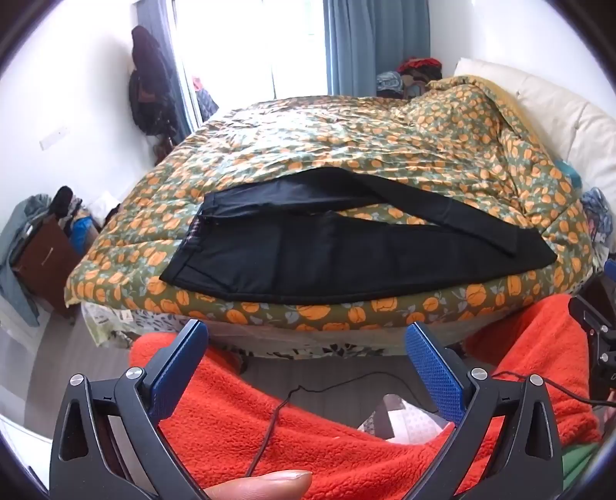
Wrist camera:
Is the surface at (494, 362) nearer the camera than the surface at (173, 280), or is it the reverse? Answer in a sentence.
The nearer one is the surface at (173, 280).
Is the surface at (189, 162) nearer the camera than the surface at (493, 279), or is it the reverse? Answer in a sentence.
The nearer one is the surface at (493, 279).
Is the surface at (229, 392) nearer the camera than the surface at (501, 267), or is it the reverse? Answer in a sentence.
The nearer one is the surface at (229, 392).
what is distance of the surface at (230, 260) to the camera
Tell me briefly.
Estimated at 46.2 cm.
